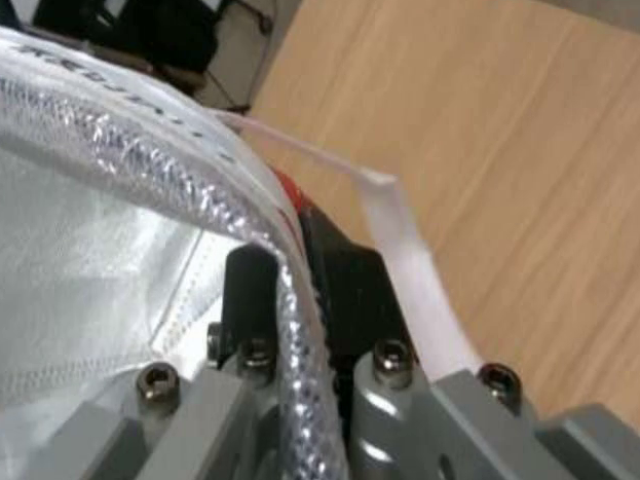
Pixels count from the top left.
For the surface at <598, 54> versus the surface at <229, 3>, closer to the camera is the surface at <598, 54>.
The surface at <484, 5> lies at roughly 41.8 centimeters from the camera.
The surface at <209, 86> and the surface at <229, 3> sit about 37.0 centimeters from each other.
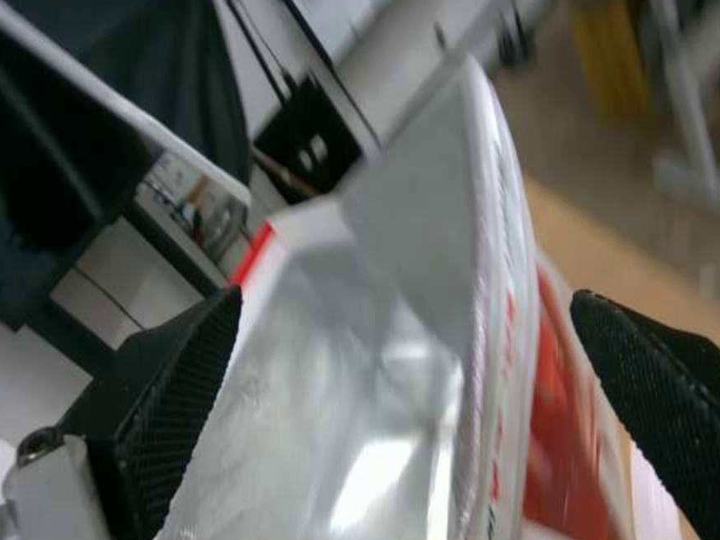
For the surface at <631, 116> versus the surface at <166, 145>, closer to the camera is the surface at <166, 145>.
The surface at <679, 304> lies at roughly 36.5 centimeters from the camera.
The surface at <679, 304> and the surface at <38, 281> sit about 98.3 centimeters from each other.
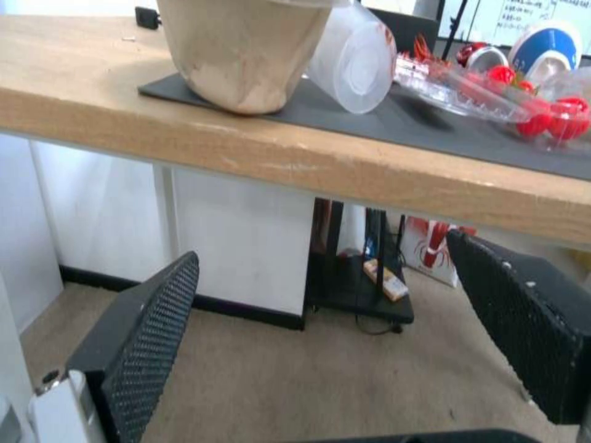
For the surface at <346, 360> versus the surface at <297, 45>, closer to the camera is the surface at <297, 45>.
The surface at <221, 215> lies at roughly 94.4 centimeters from the camera.
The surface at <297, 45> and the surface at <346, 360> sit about 94.7 centimeters from each other.
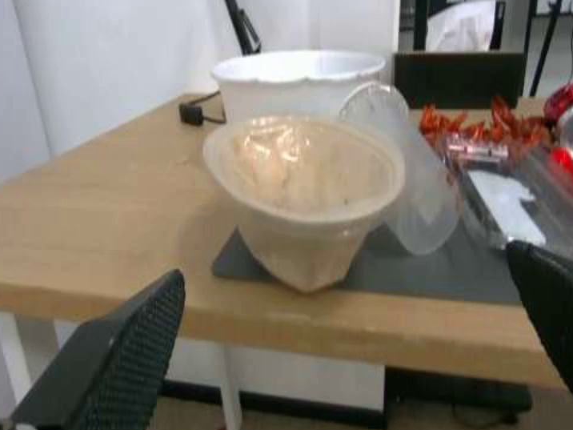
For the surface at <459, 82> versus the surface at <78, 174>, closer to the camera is the surface at <78, 174>.
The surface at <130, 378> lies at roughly 8.8 centimeters from the camera.
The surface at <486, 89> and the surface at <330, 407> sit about 75.3 centimeters from each other.
